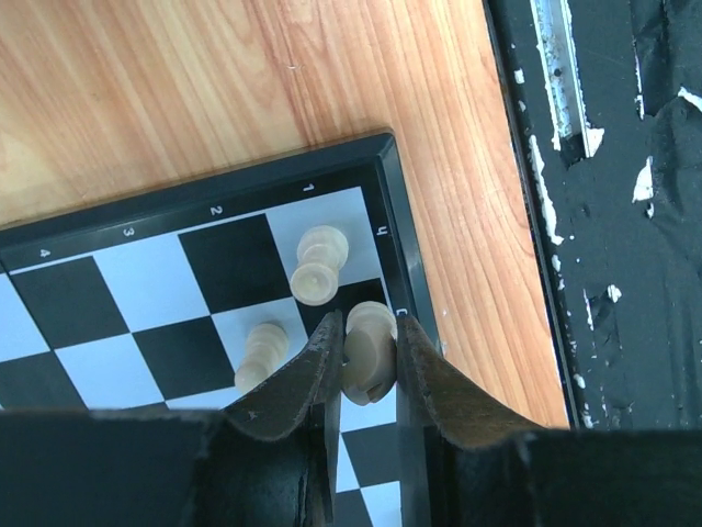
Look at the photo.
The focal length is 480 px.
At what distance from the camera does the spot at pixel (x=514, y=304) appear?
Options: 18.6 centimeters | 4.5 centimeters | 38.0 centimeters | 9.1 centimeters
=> 18.6 centimeters
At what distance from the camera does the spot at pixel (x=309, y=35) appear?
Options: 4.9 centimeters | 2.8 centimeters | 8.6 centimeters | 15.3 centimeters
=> 15.3 centimeters
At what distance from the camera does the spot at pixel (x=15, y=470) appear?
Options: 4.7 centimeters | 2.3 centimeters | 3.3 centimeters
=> 3.3 centimeters
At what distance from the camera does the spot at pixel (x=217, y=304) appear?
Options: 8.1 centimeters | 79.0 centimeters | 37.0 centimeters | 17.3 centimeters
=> 17.3 centimeters
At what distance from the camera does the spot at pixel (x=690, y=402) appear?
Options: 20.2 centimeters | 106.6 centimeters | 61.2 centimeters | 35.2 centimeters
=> 20.2 centimeters
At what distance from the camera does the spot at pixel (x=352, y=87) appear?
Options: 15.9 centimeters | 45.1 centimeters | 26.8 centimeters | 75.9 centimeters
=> 15.9 centimeters
